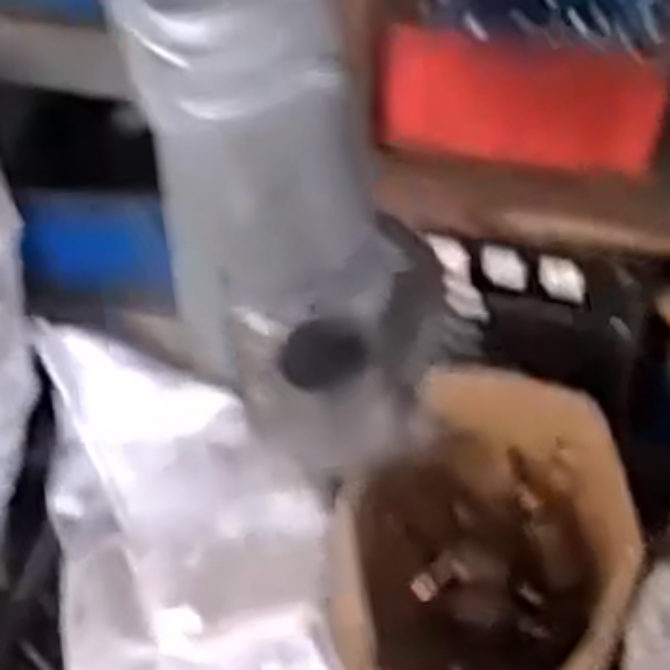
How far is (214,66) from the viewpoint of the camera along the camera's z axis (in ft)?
2.627

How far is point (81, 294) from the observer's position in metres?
1.609

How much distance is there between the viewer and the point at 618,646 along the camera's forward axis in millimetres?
1492

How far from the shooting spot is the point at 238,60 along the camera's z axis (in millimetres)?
804

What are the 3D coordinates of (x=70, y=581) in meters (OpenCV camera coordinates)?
(-0.310, 0.289, 1.619)

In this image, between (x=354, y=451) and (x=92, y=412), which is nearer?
(x=354, y=451)

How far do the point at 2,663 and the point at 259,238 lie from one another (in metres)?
0.828

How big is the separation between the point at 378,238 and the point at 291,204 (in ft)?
0.322

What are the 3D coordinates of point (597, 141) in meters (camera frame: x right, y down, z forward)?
(0.276, -0.203, 1.464)

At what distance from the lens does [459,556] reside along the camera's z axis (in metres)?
1.509

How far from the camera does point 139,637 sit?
4.893 ft

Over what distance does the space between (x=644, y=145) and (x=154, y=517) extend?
2.240 feet

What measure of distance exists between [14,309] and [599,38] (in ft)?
2.214

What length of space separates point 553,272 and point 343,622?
44.7 centimetres

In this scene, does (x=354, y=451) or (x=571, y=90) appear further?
(x=571, y=90)

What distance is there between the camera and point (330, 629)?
1.460 metres

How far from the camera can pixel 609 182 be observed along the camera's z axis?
1.400m

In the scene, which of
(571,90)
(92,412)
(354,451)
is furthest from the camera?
(92,412)

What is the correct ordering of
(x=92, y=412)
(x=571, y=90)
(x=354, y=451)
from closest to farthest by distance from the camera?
1. (x=354, y=451)
2. (x=571, y=90)
3. (x=92, y=412)

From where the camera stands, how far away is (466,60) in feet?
4.738

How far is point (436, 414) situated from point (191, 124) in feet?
2.638

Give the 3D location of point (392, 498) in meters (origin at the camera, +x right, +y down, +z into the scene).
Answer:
(0.062, 0.177, 1.494)
